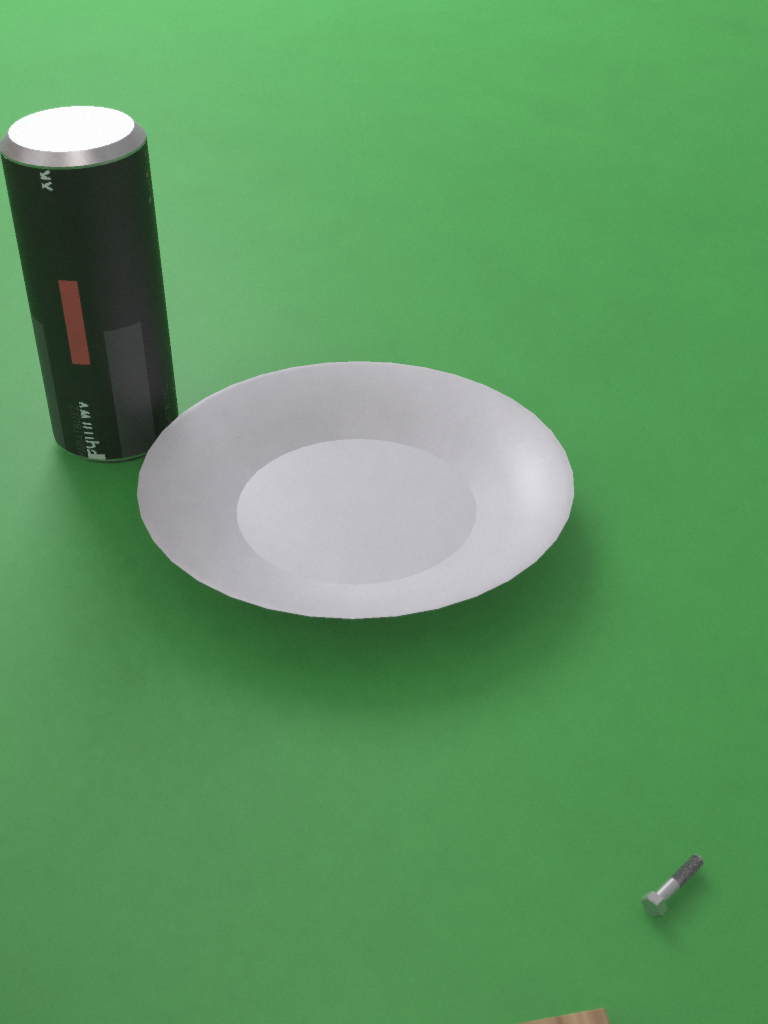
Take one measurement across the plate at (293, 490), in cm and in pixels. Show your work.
Actual size: about 16.4 cm
Edges: (137, 490), (573, 490)
Size in pixels = 573 - 137 = 436 px
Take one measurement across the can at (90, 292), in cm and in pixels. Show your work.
Actual size: about 13.9 cm
Edges: (69, 107), (110, 463)
Size in pixels = sqrt((110 - 69)^2 + (463 - 107)^2) = 358 px
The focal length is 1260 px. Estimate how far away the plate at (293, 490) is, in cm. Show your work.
Distance = focal length * actual size / size in pixels = 1260 * 16.4 / 436 = 47.4 cm
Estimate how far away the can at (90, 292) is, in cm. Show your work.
Distance = focal length * actual size / size in pixels = 1260 * 13.9 / 358 = 48.9 cm
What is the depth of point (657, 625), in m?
0.447
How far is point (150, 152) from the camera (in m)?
0.793
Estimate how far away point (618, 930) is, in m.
0.348
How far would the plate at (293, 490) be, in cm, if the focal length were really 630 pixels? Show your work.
Distance = focal length * actual size / size in pixels = 630 * 16.4 / 436 = 23.7 cm
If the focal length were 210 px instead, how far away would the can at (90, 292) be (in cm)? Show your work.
Distance = focal length * actual size / size in pixels = 210 * 13.9 / 358 = 8.2 cm
